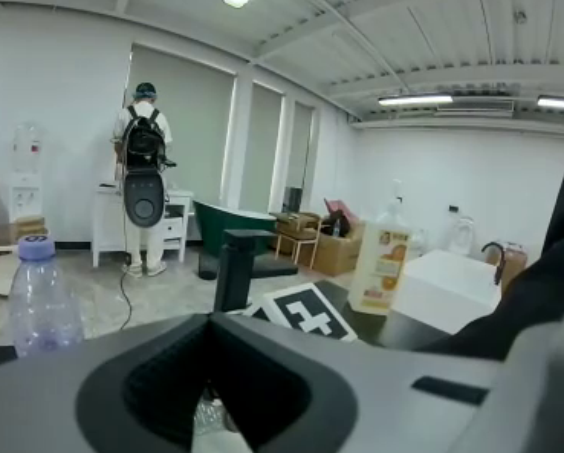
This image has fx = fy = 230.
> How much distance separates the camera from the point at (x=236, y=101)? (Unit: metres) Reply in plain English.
The camera is 3.01 m from the point at (x=236, y=101).
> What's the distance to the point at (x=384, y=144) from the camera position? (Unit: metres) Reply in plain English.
Depth: 4.74 m.
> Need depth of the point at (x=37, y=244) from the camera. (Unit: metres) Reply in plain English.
I'd estimate 0.11 m.
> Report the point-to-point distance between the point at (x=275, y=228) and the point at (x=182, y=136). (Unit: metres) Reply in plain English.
About 1.82 m apart.
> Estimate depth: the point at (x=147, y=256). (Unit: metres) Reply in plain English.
Maybe 1.88 m.
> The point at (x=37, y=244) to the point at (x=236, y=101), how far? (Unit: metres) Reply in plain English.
They're about 3.45 m apart.
